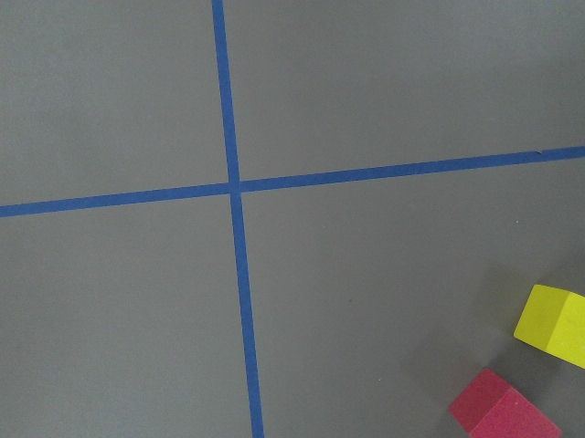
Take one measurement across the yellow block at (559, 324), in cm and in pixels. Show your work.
True size: about 4.8 cm
Edges: (548, 352), (573, 293)
Apparent size = sqrt((573 - 548)^2 + (352 - 293)^2) = 64 px
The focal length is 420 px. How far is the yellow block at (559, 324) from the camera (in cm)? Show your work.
Distance = focal length * true size / apparent size = 420 * 4.8 / 64 = 31.5 cm
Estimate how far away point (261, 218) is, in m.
0.378
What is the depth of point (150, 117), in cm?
38.4
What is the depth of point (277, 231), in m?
0.377
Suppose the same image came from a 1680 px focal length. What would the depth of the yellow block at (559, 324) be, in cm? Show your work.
Distance = focal length * true size / apparent size = 1680 * 4.8 / 64 = 126.0 cm
